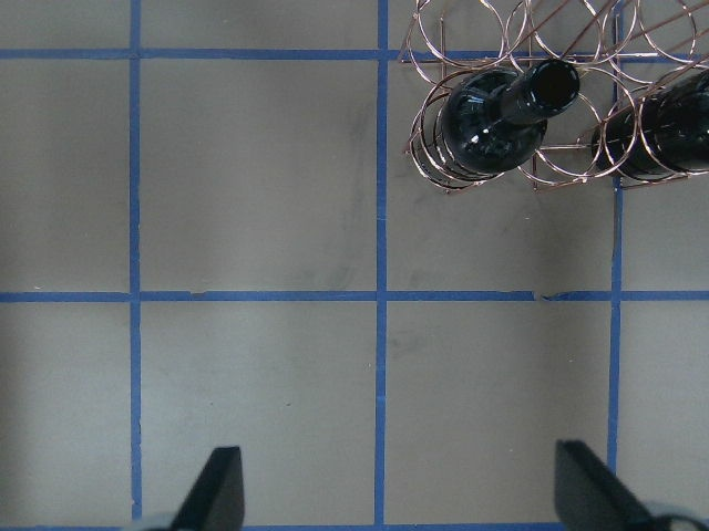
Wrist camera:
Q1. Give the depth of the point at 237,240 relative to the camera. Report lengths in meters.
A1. Its depth is about 0.504 m.

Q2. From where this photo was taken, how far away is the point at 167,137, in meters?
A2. Maybe 0.499 m.

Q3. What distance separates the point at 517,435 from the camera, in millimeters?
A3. 518 mm or so.

